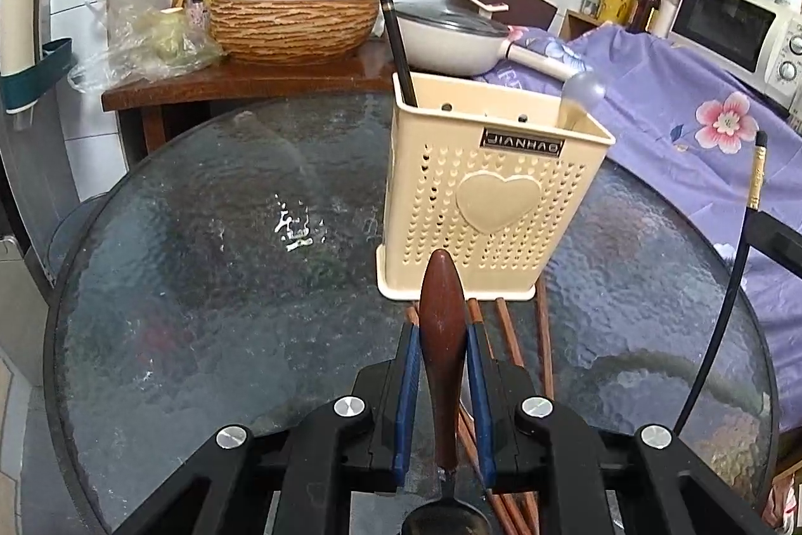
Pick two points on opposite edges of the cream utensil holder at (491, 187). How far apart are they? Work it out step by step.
True size ≈ 16.6 cm
Opposite edges: (485, 299), (506, 87)
Size in pixels = √((506 - 485)² + (299 - 87)²) = 213 px
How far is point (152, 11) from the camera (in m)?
0.53
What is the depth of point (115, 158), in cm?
62.4
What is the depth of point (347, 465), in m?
0.07
